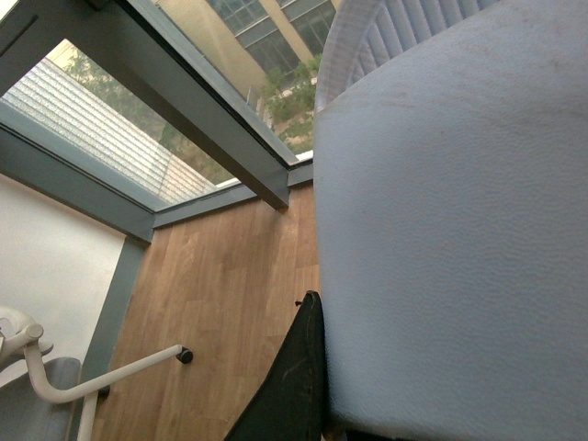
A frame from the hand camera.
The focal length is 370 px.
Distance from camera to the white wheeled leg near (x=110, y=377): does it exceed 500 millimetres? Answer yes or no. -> Yes.
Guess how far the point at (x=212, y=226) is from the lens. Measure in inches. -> 58.7 inches.
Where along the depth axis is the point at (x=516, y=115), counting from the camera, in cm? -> 6.3 centimetres.
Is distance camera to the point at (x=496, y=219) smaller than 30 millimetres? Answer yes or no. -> No.
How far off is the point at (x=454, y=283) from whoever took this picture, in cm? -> 6.5 centimetres.
